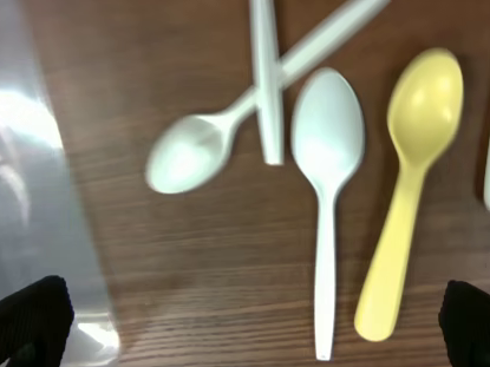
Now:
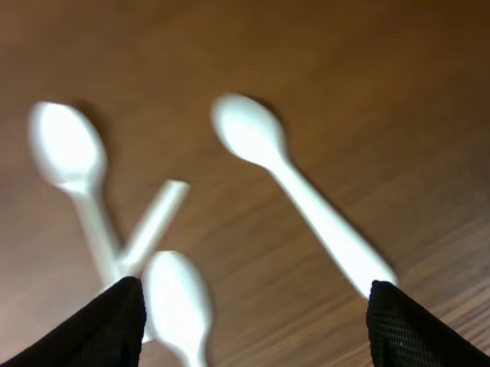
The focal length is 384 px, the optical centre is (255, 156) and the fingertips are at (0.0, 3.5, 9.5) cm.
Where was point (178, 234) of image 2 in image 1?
[354, 55]
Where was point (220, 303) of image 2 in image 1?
[372, 153]
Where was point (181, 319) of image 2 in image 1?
[325, 155]
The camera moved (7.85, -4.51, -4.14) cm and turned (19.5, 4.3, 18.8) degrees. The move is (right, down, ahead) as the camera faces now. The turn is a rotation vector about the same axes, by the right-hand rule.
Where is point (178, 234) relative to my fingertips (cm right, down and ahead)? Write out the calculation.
Same point in image 1: (354, 55)
Lens distortion: small
With the camera's turn undone = (354, 55) rotated by (-19.5, -4.3, -18.8) degrees = (306, 166)
Disparity in x = 306 − 178 = 128 px
Pixels from centre = 306 − 255 = 51 px
Depth = (focal length × move right − pixels from centre × move ahead) / disparity = (384 × 7.85 − 51 × (-4.14)) / 128 = (3014.4 − (-211.14)) / 128 = 3225.54 / 128 = 25.2 cm
Right of the camera = (x − centre x) × depth / focal length = (178 − 255) × 25.2 / 384 = -5.1 cm
Down from the camera = (y − centre y) × depth / focal length = (234 − 156) × 25.2 / 384 = 5.1 cm
From the fingertips = (right, down, depth) − fingertips = (-5.1, 5.1, 25.2) − (0.0, 3.5, 9.5) = (-5.1, 1.6, 15.7) cm
Is that point where the fingertips would close? no
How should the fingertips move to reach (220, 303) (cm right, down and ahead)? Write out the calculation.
Same point in image 1: (372, 153)
Lens distortion: small
With the camera's turn undone = (372, 153) rotated by (-19.5, -4.3, -18.8) degrees = (360, 250)
Disparity in x = 360 − 220 = 140 px
Pixels from centre = 360 − 255 = 105 px
Depth = (focal length × move right − pixels from centre × move ahead) / disparity = (384 × 7.85 − 105 × (-4.14)) / 140 = (3014.4 − (-434.7)) / 140 = 3449.1 / 140 = 24.6 cm
Right of the camera = (x − centre x) × depth / focal length = (220 − 255) × 24.6 / 384 = -2.2 cm
Down from the camera = (y − centre y) × depth / focal length = (303 − 156) × 24.6 / 384 = 9.4 cm
From the fingertips = (right, down, depth) − fingertips = (-2.2, 9.4, 24.6) − (0.0, 3.5, 9.5) = (-2.2, 5.9, 15.1) cm
Is that point where the fingertips would close? no
